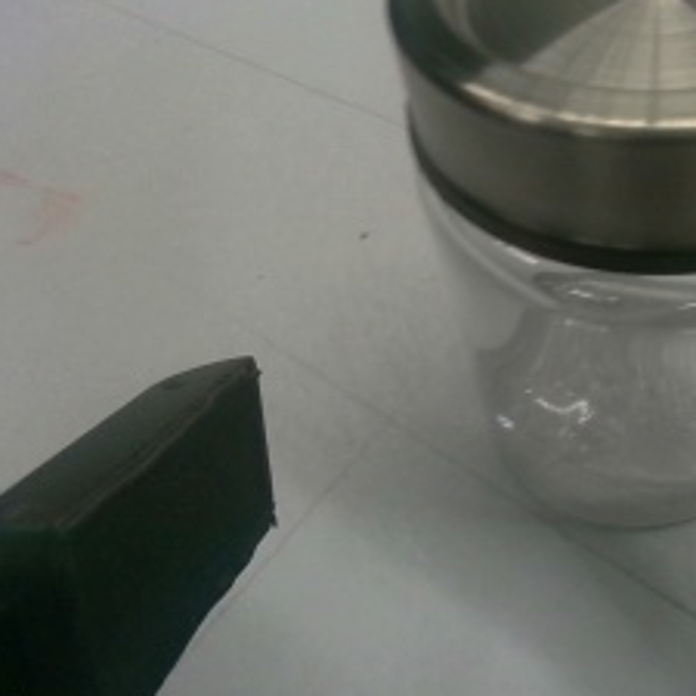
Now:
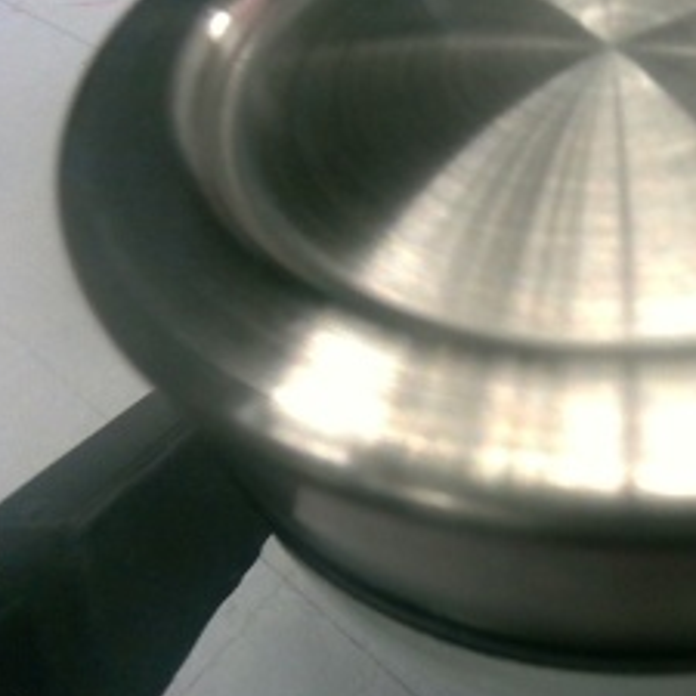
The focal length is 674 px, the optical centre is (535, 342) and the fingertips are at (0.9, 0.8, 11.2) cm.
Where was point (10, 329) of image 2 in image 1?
[138, 255]
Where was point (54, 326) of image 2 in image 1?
[179, 254]
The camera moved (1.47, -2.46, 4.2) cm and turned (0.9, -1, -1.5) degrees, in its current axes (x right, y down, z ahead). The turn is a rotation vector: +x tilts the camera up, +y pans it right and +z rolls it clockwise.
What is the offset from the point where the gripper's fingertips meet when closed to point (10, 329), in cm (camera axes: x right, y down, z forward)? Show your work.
In image 1: (138, 255)
Lens distortion: small
Without the rotation = (138, 255) rotated by (-0.9, 1, 1.5) degrees = (157, 256)
Disparity in x = 157 - 10 = 147 px
Pixels from centre = 157 - 535 = -378 px
Depth = (focal length * move right - pixels from centre * move ahead) / disparity = (674 * 1.47 - (-378) * 4.2) / 147 = (990.78 - (-1587.6)) / 147 = 2578.38 / 147 = 17.5 cm
Right of the camera: about -13.8 cm
Down from the camera: about -0.3 cm
From the fingertips = (right, down, depth) - fingertips = (-13.8, -0.3, 17.5) - (0.9, 0.8, 11.2) = (-14.7, -1.1, 6.3) cm
Between the fingers? no
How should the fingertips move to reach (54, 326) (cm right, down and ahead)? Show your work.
In image 1: (179, 254)
Lens distortion: small
Without the rotation = (179, 254) rotated by (-0.9, 1, 1.5) degrees = (197, 256)
Disparity in x = 197 - 54 = 143 px
Pixels from centre = 197 - 535 = -338 px
Depth = (focal length * move right - pixels from centre * move ahead) / disparity = (674 * 1.47 - (-338) * 4.2) / 143 = (990.78 - (-1419.6)) / 143 = 2410.38 / 143 = 16.9 cm
Right of the camera = (x - centre x) * depth / focal length = (54 - 535) * 16.9 / 674 = -12.1 cm
Down from the camera = (y - centre y) * depth / focal length = (326 - 342) * 16.9 / 674 = -0.4 cm
From the fingertips = (right, down, depth) - fingertips = (-12.1, -0.4, 16.9) - (0.9, 0.8, 11.2) = (-13.0, -1.2, 5.7) cm
Between the fingers? no
